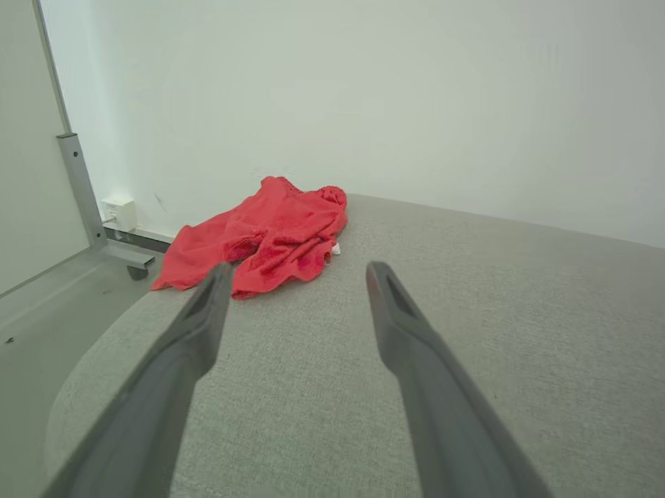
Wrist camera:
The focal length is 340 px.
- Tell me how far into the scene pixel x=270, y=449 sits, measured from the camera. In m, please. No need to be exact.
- 0.20 metres.
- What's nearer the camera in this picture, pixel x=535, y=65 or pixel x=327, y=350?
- Pixel x=327, y=350.
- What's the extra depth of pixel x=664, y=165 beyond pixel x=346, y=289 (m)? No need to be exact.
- 0.27 metres.
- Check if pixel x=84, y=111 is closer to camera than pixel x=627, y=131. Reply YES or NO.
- NO.
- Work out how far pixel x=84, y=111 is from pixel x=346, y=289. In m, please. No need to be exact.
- 0.87 metres.
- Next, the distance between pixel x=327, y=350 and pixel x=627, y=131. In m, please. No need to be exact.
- 0.65 metres.
